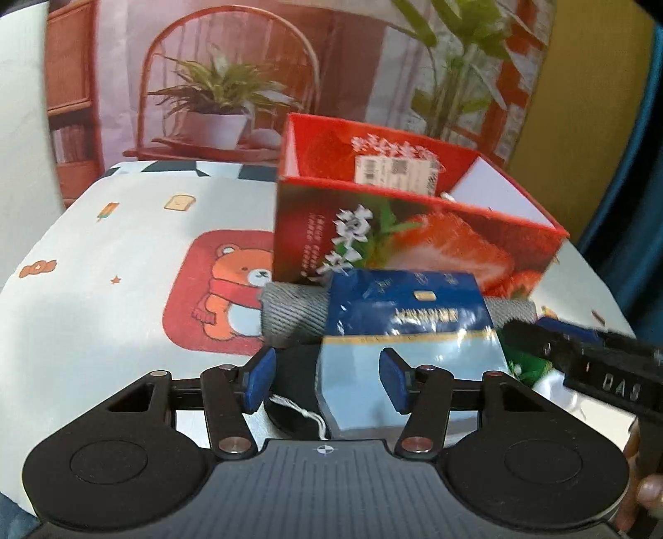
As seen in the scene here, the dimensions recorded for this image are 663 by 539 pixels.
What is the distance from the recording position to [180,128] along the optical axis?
0.58m

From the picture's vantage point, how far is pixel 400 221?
9.37 inches

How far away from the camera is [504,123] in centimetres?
59.0

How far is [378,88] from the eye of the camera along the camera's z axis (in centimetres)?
56.0

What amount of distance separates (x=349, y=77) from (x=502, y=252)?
49.3 cm

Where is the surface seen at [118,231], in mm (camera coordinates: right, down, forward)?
(-267, -62, 330)

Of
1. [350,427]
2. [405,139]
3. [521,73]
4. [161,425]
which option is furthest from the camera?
[521,73]

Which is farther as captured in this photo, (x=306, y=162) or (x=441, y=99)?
(x=441, y=99)

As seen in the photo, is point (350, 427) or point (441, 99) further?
point (441, 99)

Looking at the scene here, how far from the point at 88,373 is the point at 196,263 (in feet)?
0.54

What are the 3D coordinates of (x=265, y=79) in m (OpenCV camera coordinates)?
(-0.125, -0.409, 0.531)

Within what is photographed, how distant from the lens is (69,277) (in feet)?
0.85

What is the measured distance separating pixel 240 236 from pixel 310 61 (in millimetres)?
421

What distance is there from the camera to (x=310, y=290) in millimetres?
264

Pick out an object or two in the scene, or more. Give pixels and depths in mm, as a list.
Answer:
- bench (116,249): 305 mm
- red strawberry box (414,245): 255 mm
- grey knitted cloth (290,311): 236 mm

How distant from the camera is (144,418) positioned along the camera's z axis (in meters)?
0.06

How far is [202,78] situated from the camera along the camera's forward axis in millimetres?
512

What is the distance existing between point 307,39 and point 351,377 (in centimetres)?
61.0
